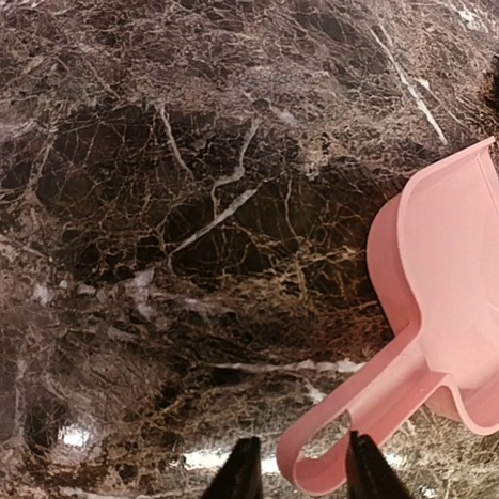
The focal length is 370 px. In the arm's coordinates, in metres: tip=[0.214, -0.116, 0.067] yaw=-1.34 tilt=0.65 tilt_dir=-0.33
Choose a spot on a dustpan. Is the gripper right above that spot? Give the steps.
Dustpan: at (472, 344)
Going straight down, the gripper lands at: (293, 440)
Offset right in the picture ~ 0.124 m
Offset up in the picture ~ 0.015 m
Picture right, in the arm's axes = (cos(yaw), sin(yaw)) = (cos(-1.34), sin(-1.34)) = (0.229, -0.973)
Picture up, in the arm's axes = (-sin(yaw), cos(yaw)) = (0.973, 0.229)
Move = offset right * picture right + offset up * picture up = 0.124 * (0.229, -0.973) + 0.015 * (0.973, 0.229) = (0.043, -0.117) m
Target = tip + move = (0.214, -0.116) + (0.043, -0.117) = (0.257, -0.233) m
Length of the move = sqrt(0.043**2 + (-0.117)**2) = 0.125 m
Lined up (within 0.02 m)? 0.125 >= 0.02, so no
